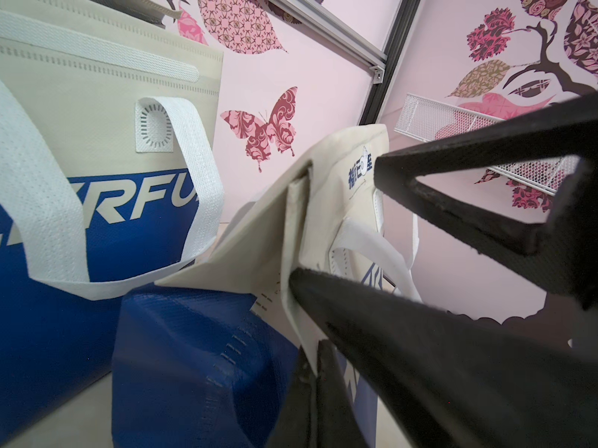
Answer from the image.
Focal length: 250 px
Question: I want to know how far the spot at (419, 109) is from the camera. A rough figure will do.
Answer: ~22 inches.

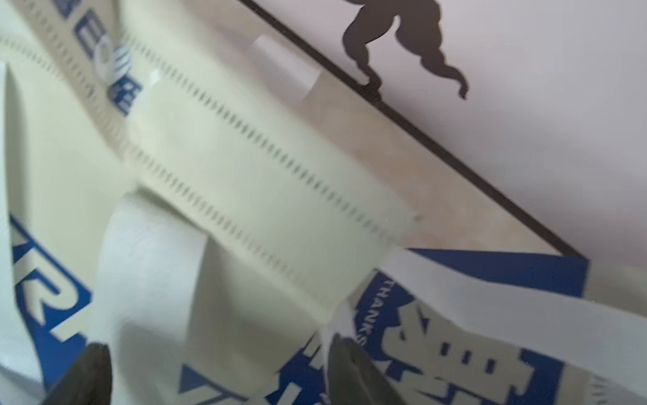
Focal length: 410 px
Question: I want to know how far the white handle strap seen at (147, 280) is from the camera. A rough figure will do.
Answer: ~4 inches.

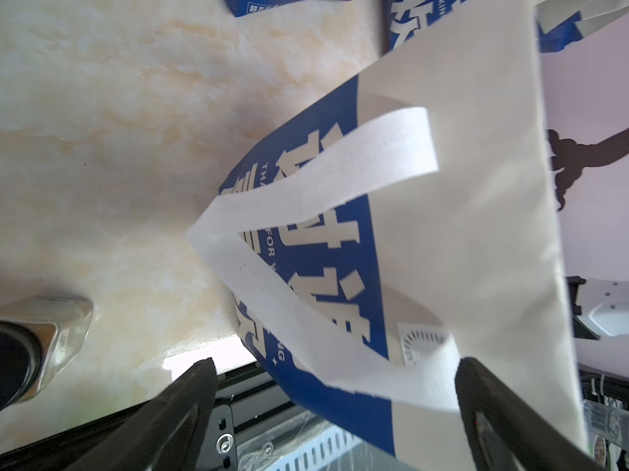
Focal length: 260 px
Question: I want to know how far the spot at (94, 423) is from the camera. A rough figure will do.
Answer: ~10 inches.

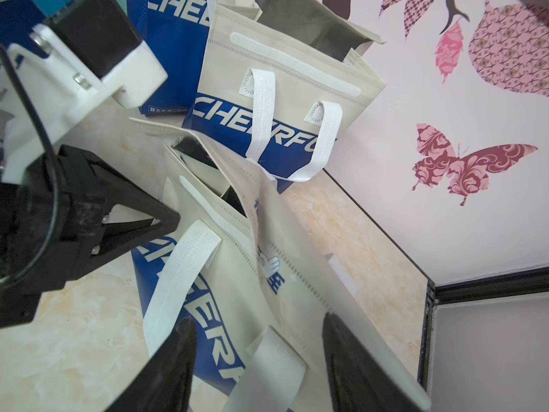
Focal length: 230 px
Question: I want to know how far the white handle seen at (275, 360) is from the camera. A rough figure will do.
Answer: ~5 inches.

